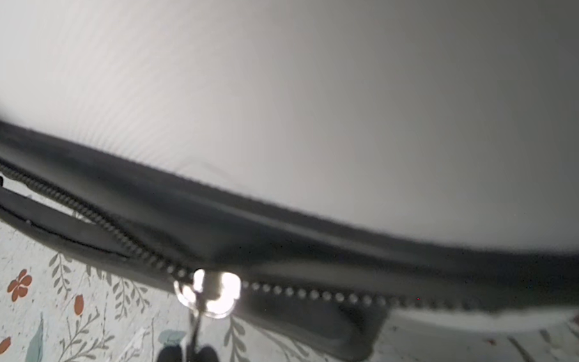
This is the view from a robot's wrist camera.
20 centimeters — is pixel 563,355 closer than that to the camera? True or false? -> true
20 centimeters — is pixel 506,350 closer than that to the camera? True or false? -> true
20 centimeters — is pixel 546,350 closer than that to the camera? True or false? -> true
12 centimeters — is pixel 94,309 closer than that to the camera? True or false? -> false
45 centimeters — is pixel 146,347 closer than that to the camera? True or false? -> true
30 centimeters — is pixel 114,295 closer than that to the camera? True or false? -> true
